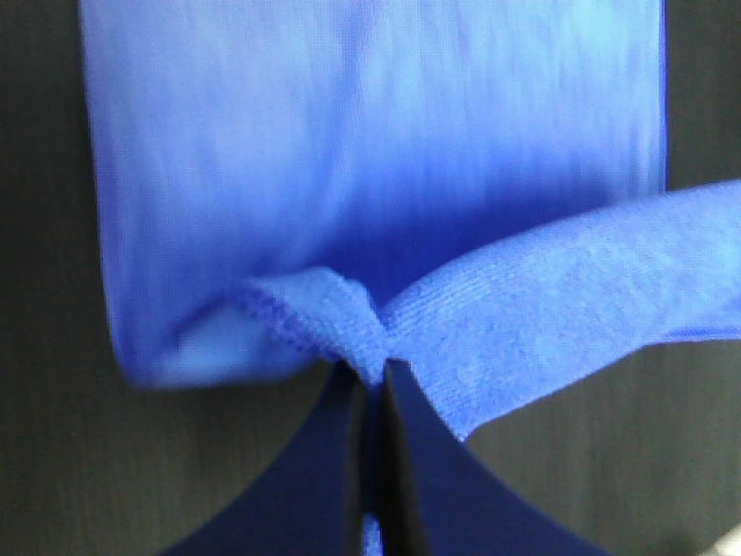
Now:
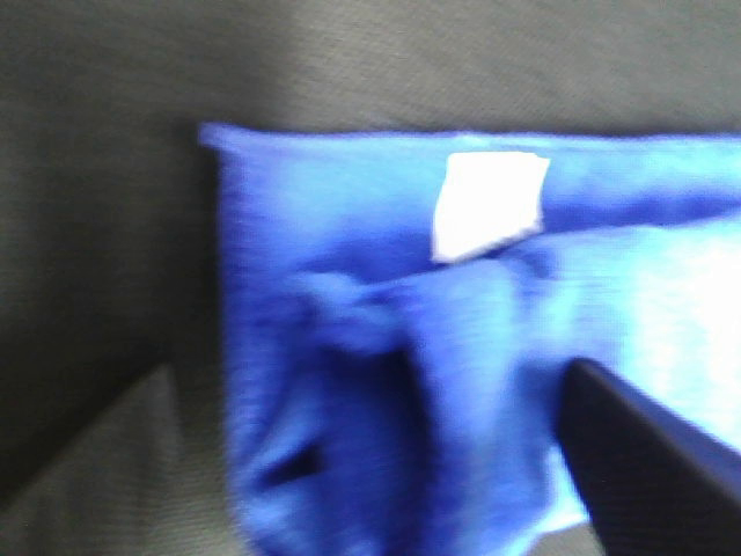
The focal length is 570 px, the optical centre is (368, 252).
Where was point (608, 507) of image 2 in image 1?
on the gripper
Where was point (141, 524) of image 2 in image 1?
on the gripper
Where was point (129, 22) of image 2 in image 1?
out of view
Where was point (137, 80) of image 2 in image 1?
out of view
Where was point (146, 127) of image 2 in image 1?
out of view
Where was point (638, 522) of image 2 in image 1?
on the gripper
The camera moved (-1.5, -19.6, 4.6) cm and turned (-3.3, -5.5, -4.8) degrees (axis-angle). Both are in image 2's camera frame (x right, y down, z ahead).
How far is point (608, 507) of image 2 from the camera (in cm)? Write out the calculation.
Match in image 1: it moves with the camera, so can't triangulate
Depth: about 9.7 cm
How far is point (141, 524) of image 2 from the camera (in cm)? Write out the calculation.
Match in image 1: it moves with the camera, so can't triangulate
Depth: about 9.9 cm
